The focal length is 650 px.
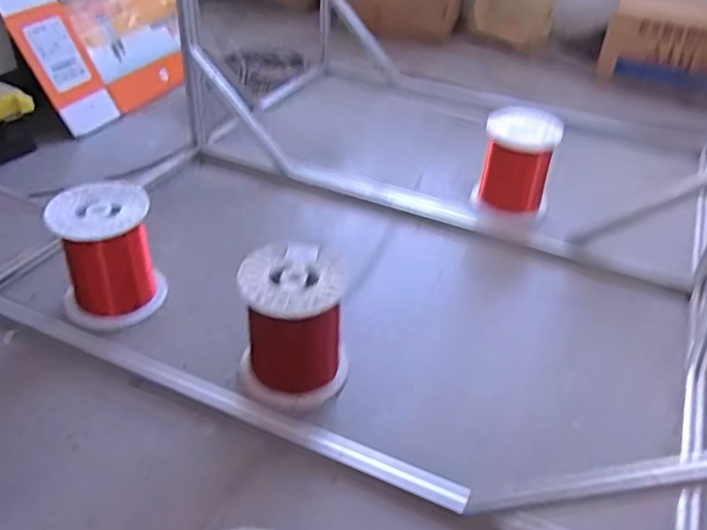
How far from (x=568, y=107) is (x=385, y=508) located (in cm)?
213.7

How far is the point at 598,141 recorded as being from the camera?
271.8 cm

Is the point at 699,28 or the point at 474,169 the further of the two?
the point at 699,28

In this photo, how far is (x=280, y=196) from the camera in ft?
5.997

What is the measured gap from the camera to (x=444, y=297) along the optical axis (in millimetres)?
1579

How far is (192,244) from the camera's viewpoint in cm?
183.5

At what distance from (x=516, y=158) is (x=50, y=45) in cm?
139.6

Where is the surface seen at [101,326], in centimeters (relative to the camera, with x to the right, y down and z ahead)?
(-52.2, 12.8, 133.9)

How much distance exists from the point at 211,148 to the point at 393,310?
0.834m

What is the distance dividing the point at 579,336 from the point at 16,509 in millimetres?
1195

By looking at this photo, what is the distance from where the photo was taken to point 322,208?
1768 mm

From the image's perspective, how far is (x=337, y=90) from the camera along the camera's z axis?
2.439 meters

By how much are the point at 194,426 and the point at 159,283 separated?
0.421 m

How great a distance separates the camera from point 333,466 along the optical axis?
108.9 cm

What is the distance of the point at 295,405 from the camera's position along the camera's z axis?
119.2cm

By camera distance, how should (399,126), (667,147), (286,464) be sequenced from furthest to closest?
(667,147) → (399,126) → (286,464)

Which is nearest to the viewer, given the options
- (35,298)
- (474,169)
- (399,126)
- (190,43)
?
(35,298)

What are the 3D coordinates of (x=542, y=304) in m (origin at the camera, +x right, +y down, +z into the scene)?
(0.469, 0.099, 1.607)

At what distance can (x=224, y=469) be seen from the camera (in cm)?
106.4

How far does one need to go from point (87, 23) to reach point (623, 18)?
1.907 meters

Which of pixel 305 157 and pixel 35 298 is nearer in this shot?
pixel 35 298

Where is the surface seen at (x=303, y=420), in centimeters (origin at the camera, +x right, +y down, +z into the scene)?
(-9.1, 28.2, 117.5)

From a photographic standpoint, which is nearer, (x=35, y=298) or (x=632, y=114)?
(x=35, y=298)
